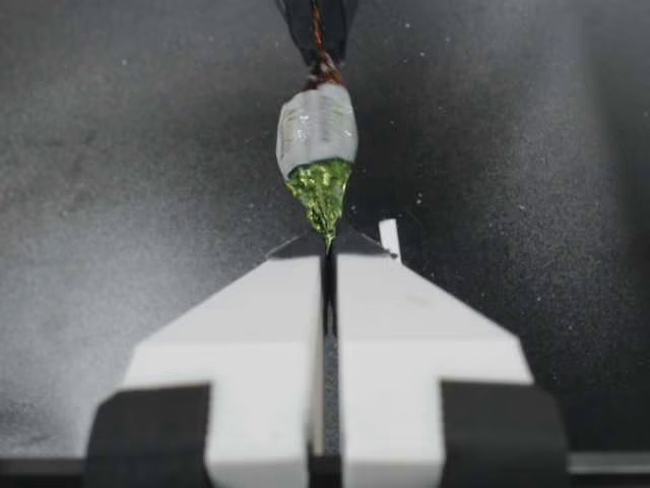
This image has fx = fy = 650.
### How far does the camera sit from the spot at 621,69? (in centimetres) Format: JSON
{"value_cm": 37.3}

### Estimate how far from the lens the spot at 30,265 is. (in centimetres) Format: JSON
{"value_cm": 38.4}

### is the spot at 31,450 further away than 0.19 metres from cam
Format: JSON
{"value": true}

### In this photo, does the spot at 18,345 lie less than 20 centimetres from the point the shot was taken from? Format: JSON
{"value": false}

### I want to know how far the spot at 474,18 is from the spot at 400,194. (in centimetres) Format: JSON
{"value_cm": 13.0}

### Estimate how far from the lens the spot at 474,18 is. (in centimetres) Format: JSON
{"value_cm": 40.5}

